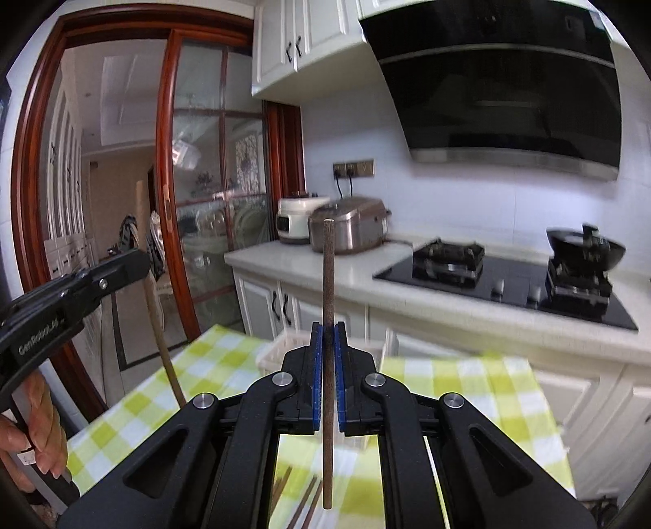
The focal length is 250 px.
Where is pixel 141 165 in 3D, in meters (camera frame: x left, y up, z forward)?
(3.724, 2.076, 3.711)

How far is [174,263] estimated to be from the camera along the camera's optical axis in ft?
3.425

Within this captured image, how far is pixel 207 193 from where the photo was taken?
116.4cm

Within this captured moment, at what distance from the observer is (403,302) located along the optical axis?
565mm

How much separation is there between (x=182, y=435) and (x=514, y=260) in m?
1.029

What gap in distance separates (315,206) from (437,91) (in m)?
0.741

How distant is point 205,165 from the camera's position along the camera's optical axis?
44.05 inches

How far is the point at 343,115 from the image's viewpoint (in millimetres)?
1169

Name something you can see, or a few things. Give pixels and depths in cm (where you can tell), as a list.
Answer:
- pale woven basket [281,350]
- green-and-white checked tablecloth [468,387]: 37.5 cm

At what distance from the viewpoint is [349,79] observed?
3.108ft

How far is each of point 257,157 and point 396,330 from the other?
4.170ft

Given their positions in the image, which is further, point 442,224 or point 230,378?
point 442,224

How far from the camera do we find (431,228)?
41.51 inches

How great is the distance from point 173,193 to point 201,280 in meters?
0.476

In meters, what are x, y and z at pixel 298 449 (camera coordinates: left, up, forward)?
(0.041, -0.263, 0.298)

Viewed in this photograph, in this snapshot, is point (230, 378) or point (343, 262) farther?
point (343, 262)

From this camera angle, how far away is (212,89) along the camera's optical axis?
3.331 feet

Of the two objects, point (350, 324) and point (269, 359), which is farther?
point (350, 324)
